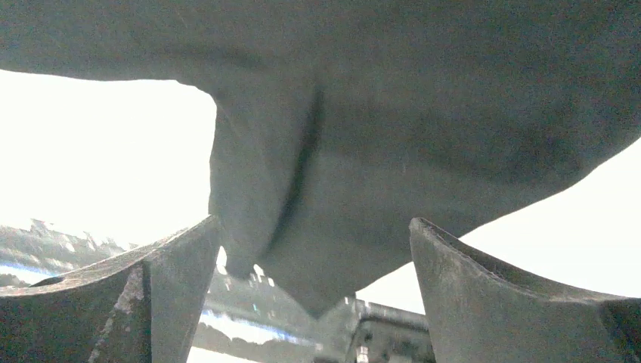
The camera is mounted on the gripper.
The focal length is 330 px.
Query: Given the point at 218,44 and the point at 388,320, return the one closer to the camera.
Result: The point at 218,44.
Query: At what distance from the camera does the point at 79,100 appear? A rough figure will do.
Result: 203mm.
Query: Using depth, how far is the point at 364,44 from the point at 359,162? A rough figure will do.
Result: 67mm.
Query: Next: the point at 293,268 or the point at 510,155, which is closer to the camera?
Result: The point at 510,155.
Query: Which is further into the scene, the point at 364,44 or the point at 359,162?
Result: The point at 359,162.
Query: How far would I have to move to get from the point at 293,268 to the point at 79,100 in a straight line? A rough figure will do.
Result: 182mm.
